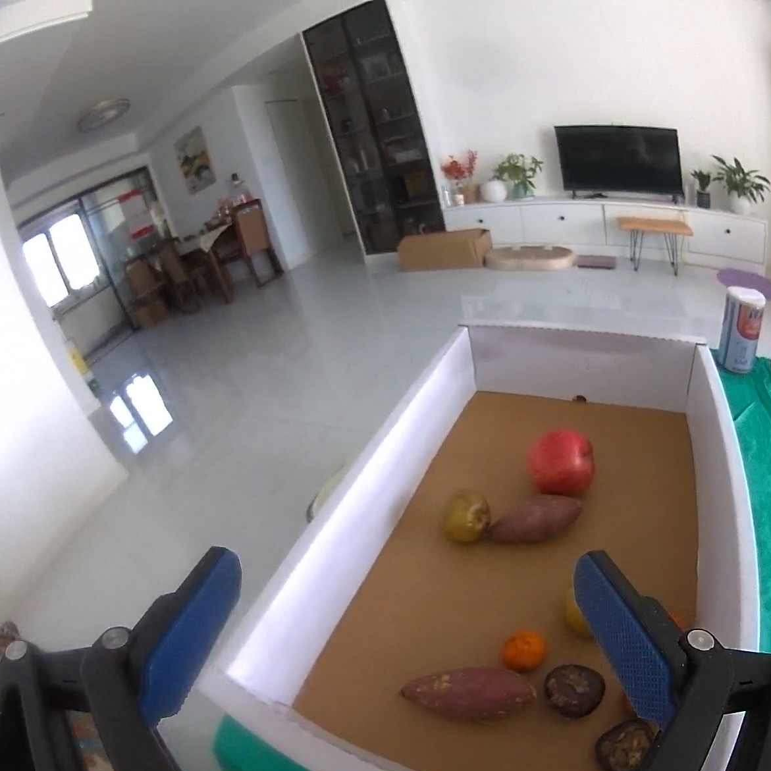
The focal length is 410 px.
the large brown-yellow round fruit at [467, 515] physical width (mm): 42
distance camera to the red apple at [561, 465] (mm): 342
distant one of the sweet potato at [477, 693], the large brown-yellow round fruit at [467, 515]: large brown-yellow round fruit
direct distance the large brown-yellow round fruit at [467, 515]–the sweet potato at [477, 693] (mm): 160
